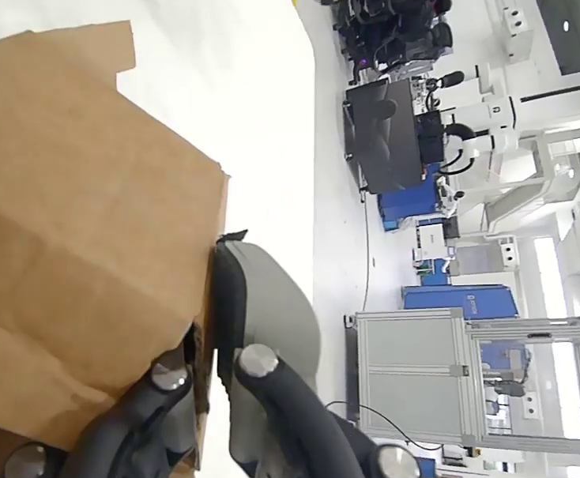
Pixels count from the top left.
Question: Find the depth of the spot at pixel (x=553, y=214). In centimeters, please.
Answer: ~660.5 cm

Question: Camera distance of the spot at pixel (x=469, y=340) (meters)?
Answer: ~2.957 m

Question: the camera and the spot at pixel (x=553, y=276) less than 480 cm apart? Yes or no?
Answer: No

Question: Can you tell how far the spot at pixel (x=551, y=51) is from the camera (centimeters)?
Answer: ~607.7 cm

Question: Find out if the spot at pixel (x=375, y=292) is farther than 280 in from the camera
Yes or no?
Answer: No

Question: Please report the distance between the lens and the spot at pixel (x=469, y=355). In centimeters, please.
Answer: ~291.6 cm

